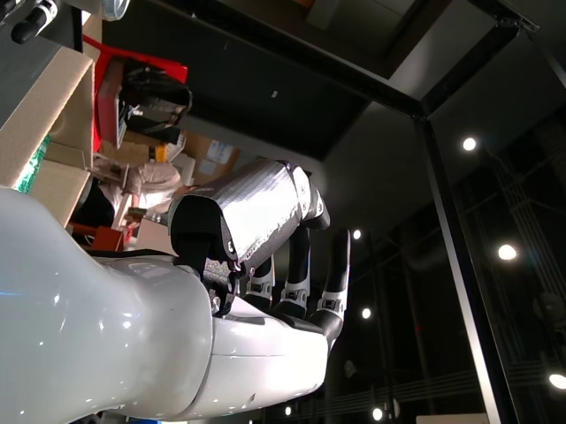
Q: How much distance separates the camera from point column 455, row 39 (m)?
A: 2.495
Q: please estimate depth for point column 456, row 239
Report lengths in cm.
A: 76.8
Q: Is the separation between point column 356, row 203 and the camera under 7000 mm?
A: yep
